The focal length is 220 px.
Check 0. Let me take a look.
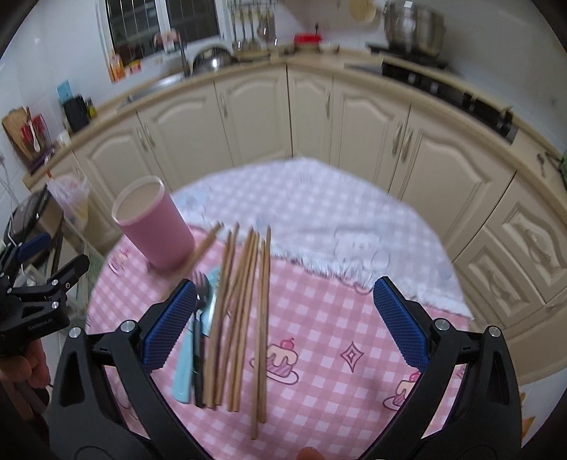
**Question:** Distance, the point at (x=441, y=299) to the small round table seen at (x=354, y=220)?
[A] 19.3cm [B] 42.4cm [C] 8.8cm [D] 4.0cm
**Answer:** A

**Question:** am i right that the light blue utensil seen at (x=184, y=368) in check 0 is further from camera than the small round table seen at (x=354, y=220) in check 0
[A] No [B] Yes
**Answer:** A

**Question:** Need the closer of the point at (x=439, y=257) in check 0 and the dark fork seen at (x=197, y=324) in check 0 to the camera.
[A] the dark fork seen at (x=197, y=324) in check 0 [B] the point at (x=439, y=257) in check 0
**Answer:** A

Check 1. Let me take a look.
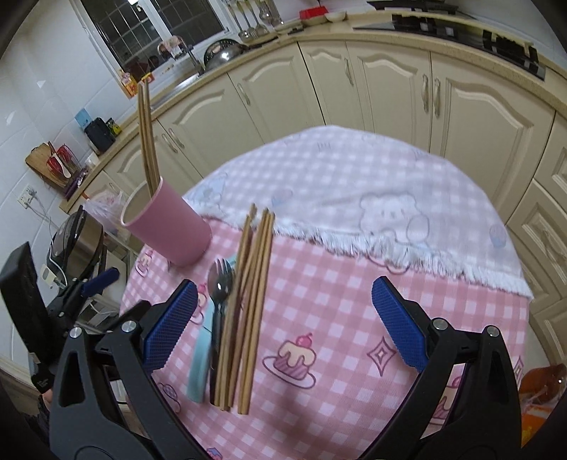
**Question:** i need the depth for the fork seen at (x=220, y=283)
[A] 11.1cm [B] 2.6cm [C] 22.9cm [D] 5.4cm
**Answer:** C

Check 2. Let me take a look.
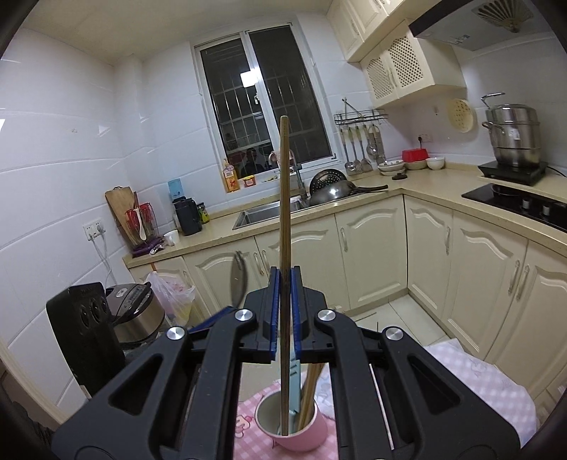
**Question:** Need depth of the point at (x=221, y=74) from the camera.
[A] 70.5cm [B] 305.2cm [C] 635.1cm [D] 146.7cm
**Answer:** D

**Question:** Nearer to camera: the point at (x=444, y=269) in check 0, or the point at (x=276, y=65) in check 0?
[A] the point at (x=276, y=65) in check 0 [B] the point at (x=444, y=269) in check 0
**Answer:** B

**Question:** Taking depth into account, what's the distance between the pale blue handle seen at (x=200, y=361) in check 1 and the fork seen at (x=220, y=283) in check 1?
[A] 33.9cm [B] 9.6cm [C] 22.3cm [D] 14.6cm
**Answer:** B

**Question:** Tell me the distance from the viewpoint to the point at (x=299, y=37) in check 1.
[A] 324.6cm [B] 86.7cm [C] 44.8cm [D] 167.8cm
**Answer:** B

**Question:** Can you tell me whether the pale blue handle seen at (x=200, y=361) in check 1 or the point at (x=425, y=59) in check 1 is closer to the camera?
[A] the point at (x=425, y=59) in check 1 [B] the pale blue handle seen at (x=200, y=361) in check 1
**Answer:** B

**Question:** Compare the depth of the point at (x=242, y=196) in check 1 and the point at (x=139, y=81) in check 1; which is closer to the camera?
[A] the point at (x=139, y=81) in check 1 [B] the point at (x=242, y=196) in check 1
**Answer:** B

